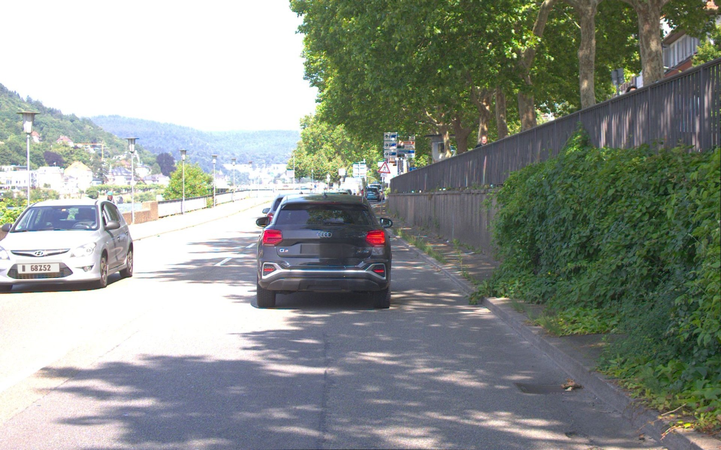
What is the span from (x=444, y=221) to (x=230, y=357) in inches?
1263

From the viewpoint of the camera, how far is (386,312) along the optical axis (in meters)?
16.7

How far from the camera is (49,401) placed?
9403 millimetres

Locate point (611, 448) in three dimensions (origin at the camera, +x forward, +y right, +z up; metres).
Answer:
(8.14, 1.60, -1.43)

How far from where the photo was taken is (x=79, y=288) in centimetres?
2135

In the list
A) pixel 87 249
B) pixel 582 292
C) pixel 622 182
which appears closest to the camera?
pixel 622 182

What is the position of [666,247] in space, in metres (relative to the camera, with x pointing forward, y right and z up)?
(10.95, 2.63, -0.23)

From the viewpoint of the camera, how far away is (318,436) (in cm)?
817

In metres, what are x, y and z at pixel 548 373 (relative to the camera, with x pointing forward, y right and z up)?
(11.38, 1.68, -1.34)

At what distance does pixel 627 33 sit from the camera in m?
49.9

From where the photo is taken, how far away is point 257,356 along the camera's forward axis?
12102 mm

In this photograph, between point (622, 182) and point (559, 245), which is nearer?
point (622, 182)

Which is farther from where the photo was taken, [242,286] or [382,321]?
[242,286]

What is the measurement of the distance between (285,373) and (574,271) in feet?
19.1

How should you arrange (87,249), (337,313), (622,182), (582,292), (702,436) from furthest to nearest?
(87,249) → (337,313) → (582,292) → (622,182) → (702,436)

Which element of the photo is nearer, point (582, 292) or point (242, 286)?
point (582, 292)

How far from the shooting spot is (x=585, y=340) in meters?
12.5

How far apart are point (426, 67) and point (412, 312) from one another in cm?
2660

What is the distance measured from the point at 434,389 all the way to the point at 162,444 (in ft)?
10.3

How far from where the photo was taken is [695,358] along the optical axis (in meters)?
9.32

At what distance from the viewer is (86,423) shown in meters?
8.44

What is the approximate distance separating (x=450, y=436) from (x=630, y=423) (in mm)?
1343

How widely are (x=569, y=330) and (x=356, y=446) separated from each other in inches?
203
